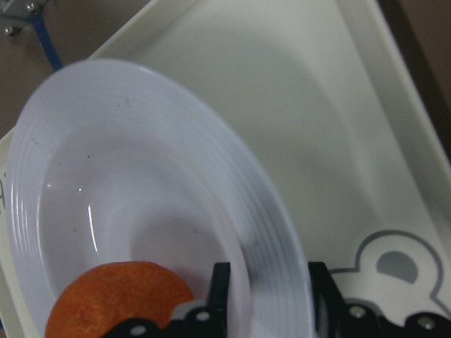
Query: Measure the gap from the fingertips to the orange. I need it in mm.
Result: Approx. 69 mm
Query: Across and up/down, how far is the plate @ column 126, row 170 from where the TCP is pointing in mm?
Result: Left by 80 mm, up by 45 mm
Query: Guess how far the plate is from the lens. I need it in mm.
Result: Approx. 204 mm
